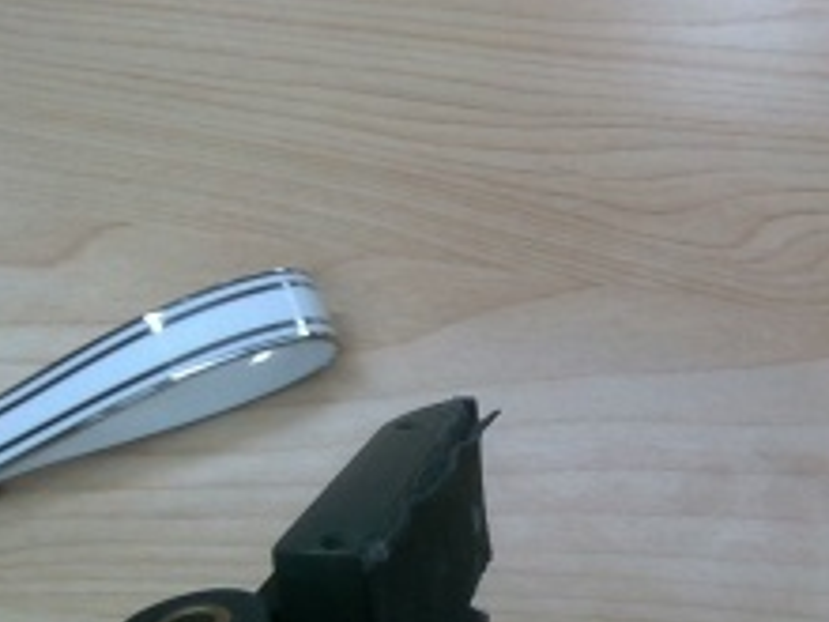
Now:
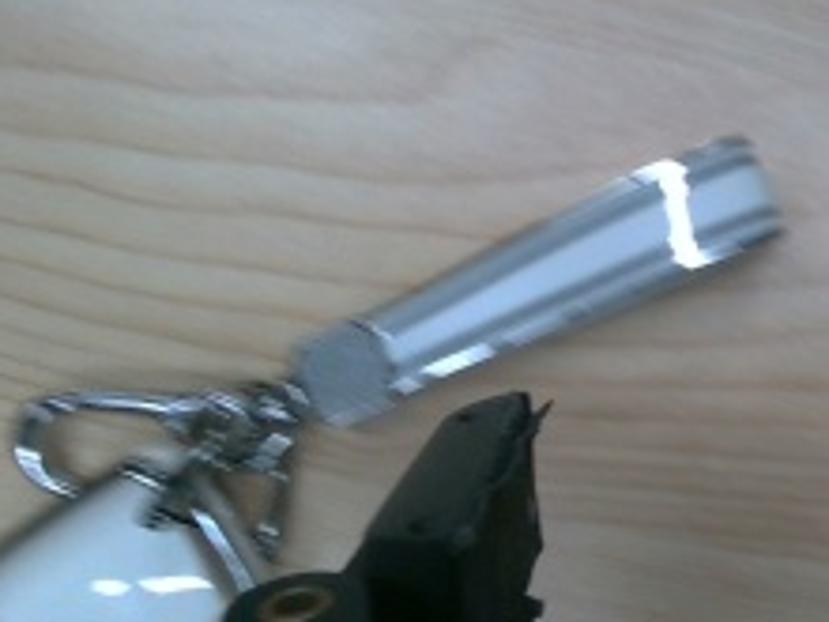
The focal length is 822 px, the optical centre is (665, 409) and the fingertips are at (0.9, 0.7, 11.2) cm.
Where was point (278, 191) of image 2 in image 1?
out of view
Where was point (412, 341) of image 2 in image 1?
out of view
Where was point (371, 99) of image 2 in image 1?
[12, 265]
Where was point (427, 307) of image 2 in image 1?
[7, 404]
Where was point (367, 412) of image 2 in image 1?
out of view
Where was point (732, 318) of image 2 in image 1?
[311, 426]
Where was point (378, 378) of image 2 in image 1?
out of view
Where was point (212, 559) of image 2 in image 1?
out of view
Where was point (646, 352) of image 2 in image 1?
[224, 457]
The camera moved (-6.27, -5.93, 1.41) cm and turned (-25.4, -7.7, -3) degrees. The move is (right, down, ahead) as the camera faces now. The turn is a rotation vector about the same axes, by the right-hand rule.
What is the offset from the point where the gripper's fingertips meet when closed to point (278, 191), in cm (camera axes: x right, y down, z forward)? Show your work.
Same point in image 1: out of view, so can't triangulate
Depth by eye: about 15.2 cm
Right of the camera = (x - centre x) * depth / focal length = (278 - 665) * 15.2 / 822 = -7.2 cm
Down from the camera = (y - centre y) * depth / focal length = (191 - 409) * 15.2 / 822 = -4.0 cm
From the fingertips = (right, down, depth) - fingertips = (-7.2, -4.0, 15.2) - (0.9, 0.7, 11.2) = (-8.1, -4.7, 4.0) cm
If I closed now, would that point be between the fingertips? no
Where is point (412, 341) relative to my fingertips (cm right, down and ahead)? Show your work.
Same point in image 1: out of view, so can't triangulate
Depth by eye: about 14.2 cm
Right of the camera = (x - centre x) * depth / focal length = (412 - 665) * 14.2 / 822 = -4.4 cm
Down from the camera = (y - centre y) * depth / focal length = (341 - 409) * 14.2 / 822 = -1.2 cm
From the fingertips = (right, down, depth) - fingertips = (-4.4, -1.2, 14.2) - (0.9, 0.7, 11.2) = (-5.3, -1.9, 3.0) cm
If I closed now, would that point be between the fingertips? no
